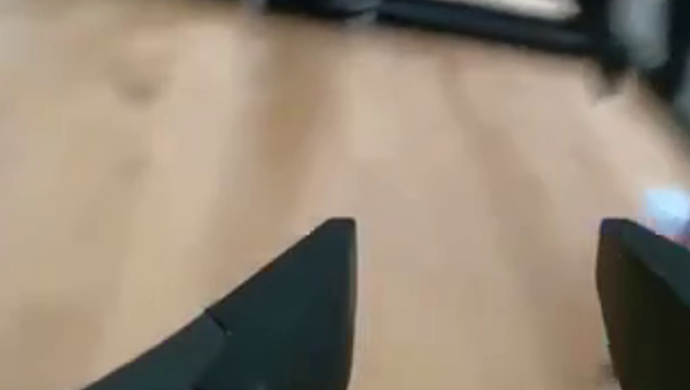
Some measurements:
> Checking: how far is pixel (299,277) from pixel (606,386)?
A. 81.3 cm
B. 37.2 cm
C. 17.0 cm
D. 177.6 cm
B
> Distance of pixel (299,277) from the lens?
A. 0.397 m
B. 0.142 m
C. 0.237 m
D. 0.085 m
D
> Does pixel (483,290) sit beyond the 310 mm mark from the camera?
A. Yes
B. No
A
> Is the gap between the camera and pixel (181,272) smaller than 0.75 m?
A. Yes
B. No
A
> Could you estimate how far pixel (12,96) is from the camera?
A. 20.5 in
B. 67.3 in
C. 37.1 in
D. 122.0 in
A
